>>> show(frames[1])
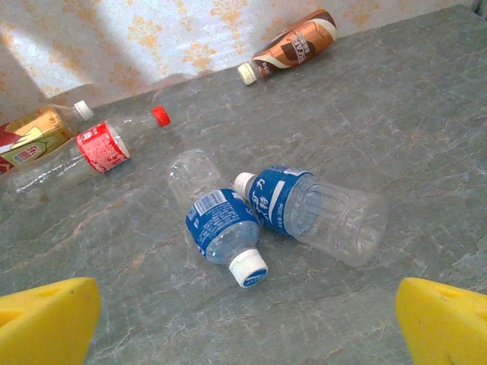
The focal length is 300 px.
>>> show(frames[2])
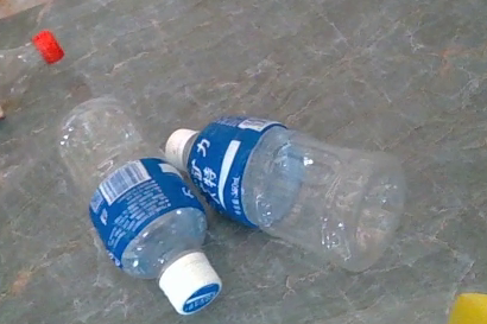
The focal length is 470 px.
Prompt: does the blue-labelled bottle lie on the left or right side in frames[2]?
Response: left

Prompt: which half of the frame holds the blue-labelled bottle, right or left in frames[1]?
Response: right

